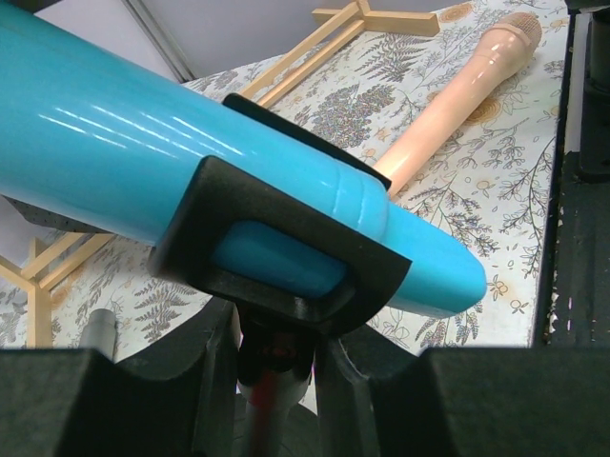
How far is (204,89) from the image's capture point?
0.76 m

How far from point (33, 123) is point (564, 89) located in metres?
0.41

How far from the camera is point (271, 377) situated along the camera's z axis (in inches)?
4.21

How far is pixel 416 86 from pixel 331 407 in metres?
0.44

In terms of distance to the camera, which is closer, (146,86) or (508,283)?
(146,86)

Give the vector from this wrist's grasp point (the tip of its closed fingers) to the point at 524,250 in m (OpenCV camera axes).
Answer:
(0.154, -0.005, 0.128)

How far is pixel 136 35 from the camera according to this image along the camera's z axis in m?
0.82

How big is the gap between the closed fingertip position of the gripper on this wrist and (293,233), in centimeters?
8.0

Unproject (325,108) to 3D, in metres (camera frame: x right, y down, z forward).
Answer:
(0.025, -0.151, 0.517)

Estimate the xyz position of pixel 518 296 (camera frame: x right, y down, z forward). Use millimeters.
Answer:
(132, 42, 259)

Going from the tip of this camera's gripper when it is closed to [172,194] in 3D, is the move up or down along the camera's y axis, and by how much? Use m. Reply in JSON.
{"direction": "up", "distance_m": 0.026}

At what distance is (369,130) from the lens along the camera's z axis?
17.41 inches

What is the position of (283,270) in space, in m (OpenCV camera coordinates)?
(-0.004, 0.008, 0.078)

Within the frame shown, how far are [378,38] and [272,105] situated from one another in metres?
0.17

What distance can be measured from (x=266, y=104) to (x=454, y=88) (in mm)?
280

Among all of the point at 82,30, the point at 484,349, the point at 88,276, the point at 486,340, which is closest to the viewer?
the point at 484,349

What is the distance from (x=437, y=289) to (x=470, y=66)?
35.2 centimetres

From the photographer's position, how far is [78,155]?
0.06 meters

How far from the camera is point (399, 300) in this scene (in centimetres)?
9.0

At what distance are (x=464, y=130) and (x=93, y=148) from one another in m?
0.37

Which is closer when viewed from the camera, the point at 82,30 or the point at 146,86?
the point at 146,86

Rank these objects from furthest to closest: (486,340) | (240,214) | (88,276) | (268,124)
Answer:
(88,276), (486,340), (268,124), (240,214)

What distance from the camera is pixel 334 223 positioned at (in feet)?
0.24

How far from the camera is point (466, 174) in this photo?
0.34 metres

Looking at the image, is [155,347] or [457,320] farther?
[457,320]

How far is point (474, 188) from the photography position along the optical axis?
330 mm

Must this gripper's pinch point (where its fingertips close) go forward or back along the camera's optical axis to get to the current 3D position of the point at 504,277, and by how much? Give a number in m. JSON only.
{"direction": "forward", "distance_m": 0.122}
